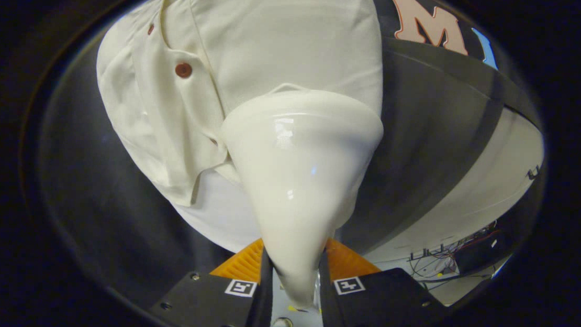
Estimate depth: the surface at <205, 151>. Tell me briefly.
The camera is 16.2cm from the surface at <205, 151>.
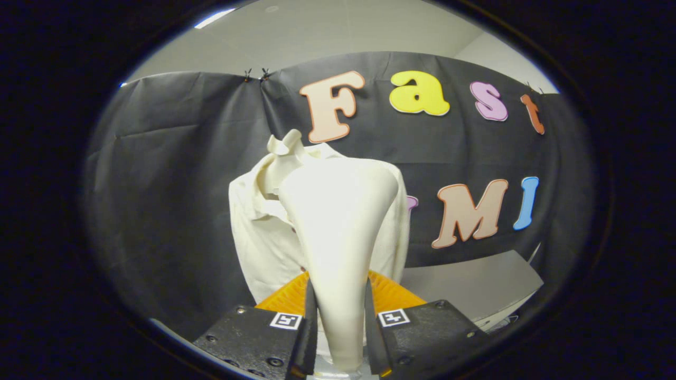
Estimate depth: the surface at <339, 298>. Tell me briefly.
The camera is 9.1cm from the surface at <339, 298>.
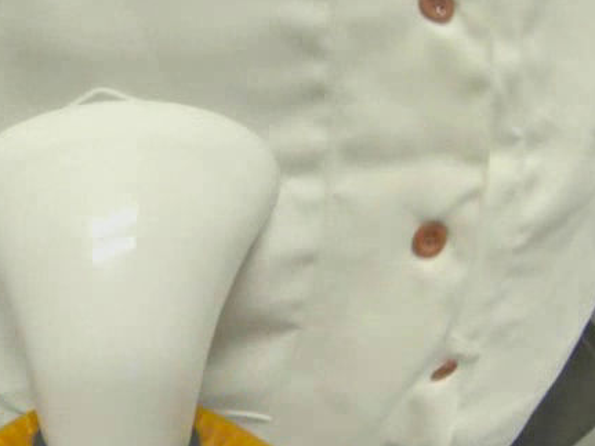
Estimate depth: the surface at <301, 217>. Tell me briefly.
The camera is 16.7cm from the surface at <301, 217>.
